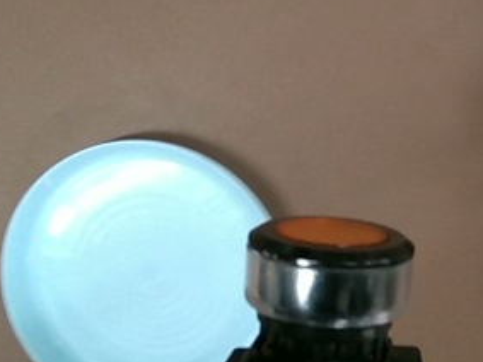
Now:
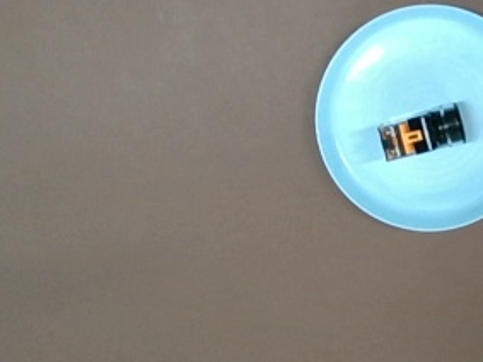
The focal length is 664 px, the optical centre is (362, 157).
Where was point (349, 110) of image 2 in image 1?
[52, 297]
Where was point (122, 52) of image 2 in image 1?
out of view
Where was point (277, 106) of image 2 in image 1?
out of view
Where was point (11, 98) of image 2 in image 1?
out of view
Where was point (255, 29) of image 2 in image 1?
out of view
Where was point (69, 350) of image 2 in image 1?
out of view
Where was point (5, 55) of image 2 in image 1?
out of view
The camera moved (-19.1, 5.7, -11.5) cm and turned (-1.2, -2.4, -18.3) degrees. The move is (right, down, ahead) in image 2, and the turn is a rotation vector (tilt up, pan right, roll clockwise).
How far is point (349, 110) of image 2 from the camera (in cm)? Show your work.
Same point in image 1: (52, 297)
Lens distortion: small
With the camera's turn undone = (52, 297) rotated by (1.2, 2.4, 18.3) degrees = (60, 183)
Parallax in x = 60 - 349 = -289 px
Pixels from centre = 60 - 362 = -302 px
Depth = (focal length × move right - pixels from centre × move ahead) / parallax = (664 × (-19.1) - (-302) × (-11.5)) / (-289) = (-12682.4 - 3473) / (-289) = -16155.4 / (-289) = 55.9 cm
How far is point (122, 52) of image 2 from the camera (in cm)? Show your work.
Same point in image 1: out of view, so can't triangulate
Depth ≈ 58.3 cm
